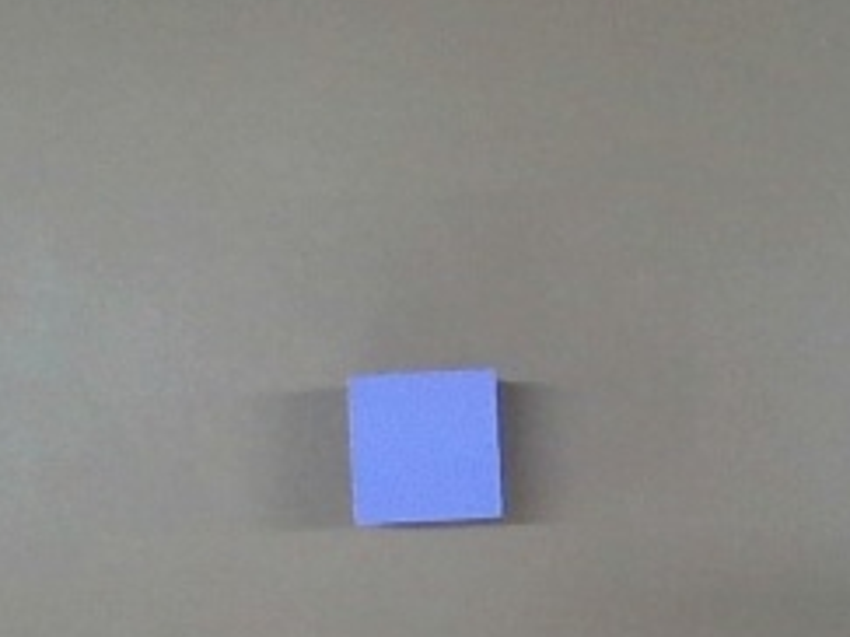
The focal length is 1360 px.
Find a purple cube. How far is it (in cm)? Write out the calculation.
Pixel: (421, 432)
Opposite edges: (422, 371), (429, 521)
Size in the image = √((429 − 422)² + (521 − 371)²) = 150 px
Physical size ≈ 6.1 cm
Depth = focal length × physical size ÷ size in the image = 1360 × 6.1 ÷ 150 = 55.3 cm
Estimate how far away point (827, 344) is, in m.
0.610
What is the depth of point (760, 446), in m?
0.612
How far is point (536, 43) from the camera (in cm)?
60.4
